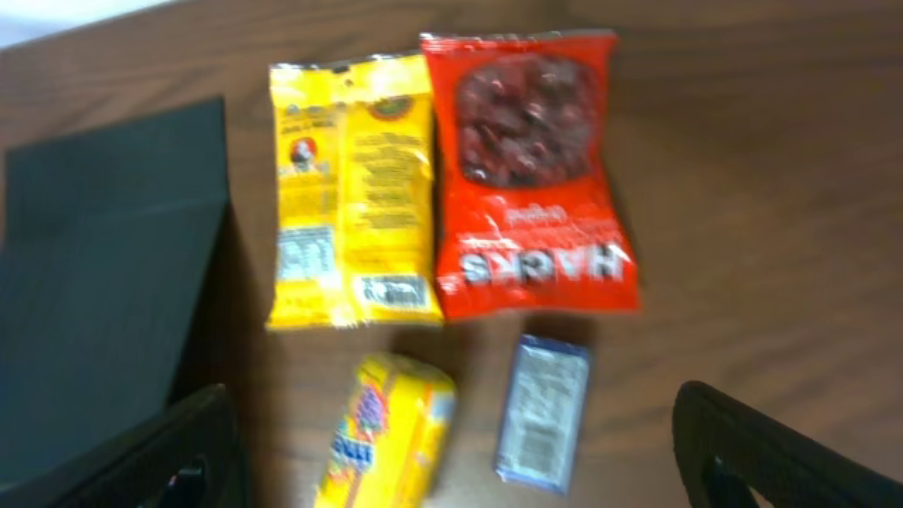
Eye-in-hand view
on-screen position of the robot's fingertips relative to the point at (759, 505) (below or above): above
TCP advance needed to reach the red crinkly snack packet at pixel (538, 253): 16 centimetres
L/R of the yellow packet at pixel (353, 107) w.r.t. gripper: left
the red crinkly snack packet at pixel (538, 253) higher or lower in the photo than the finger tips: higher
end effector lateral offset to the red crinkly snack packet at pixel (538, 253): 5 centimetres to the right
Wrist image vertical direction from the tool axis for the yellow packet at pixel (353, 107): up
